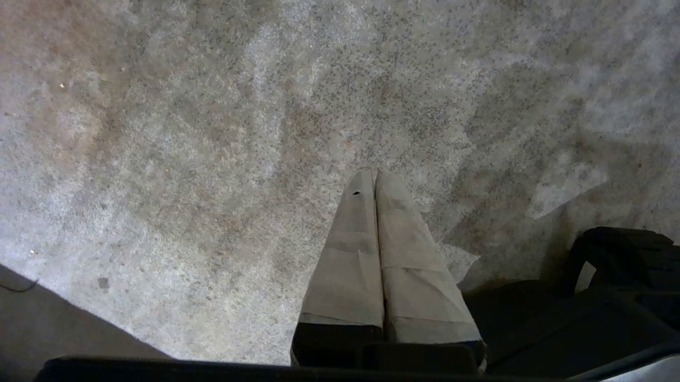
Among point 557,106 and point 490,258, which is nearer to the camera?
point 557,106

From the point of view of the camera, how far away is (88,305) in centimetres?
55.5

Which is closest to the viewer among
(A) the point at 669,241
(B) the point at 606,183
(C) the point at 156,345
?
(A) the point at 669,241

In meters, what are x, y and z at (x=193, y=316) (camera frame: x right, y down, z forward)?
(-0.237, 0.194, 0.552)

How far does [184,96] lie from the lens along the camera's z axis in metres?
0.428

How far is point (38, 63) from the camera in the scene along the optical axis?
1.389 ft

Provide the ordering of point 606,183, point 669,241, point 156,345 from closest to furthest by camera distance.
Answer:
point 669,241
point 606,183
point 156,345

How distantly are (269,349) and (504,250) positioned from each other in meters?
0.401

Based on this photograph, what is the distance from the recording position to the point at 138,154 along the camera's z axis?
45.8 centimetres

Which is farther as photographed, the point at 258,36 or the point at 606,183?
the point at 606,183

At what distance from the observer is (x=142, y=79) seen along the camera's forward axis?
42.3cm

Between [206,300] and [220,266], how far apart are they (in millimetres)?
71

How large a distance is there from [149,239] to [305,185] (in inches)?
9.90

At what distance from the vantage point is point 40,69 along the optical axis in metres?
0.425

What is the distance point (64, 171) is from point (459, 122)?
534 mm

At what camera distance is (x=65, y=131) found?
1.481 ft

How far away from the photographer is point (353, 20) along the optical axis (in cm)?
38.8

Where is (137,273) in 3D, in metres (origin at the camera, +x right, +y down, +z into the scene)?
(-0.313, 0.119, 0.528)

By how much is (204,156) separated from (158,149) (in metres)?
0.062

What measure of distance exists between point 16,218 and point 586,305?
0.725m

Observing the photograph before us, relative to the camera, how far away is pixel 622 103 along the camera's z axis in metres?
0.405

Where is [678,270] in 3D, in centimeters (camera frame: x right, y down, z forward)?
(34.8, 7.6, 35.1)
